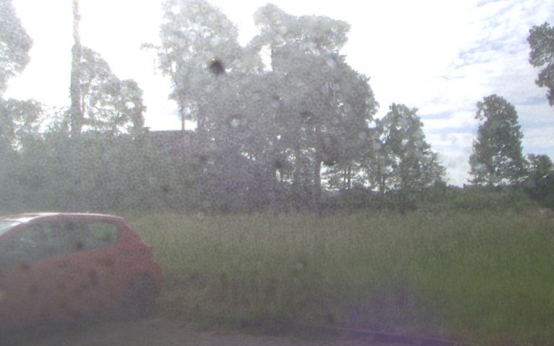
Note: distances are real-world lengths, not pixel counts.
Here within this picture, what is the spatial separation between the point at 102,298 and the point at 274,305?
2281 mm

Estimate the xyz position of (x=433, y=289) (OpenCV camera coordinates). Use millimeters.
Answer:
(2041, 1467, 7355)

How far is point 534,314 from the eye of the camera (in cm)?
621

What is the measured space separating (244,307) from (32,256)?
296 cm

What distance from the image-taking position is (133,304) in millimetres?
7993

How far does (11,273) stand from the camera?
6.48 metres

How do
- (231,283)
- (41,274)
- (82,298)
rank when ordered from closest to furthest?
(41,274) → (82,298) → (231,283)

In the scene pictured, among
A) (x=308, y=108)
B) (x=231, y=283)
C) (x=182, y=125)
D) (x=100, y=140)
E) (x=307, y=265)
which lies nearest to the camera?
(x=307, y=265)

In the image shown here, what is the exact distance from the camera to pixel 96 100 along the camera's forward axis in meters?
73.5

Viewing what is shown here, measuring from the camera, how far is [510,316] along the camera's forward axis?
6325 mm

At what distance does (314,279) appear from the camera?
26.0ft

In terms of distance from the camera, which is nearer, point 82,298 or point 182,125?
point 82,298

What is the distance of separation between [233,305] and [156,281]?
47.9 inches

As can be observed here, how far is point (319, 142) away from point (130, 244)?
150ft

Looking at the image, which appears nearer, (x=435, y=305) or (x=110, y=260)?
(x=435, y=305)

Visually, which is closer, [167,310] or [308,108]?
[167,310]

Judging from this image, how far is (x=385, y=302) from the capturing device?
7482mm

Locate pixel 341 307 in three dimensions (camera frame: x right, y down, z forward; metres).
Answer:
(0.84, 1.69, 7.34)

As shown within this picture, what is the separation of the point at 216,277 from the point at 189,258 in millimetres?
1179

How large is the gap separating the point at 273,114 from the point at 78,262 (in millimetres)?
50947

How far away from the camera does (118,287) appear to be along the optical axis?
7695mm

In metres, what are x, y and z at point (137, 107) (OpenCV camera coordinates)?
(-17.48, -7.82, 72.53)

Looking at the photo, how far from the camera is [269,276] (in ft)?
27.3
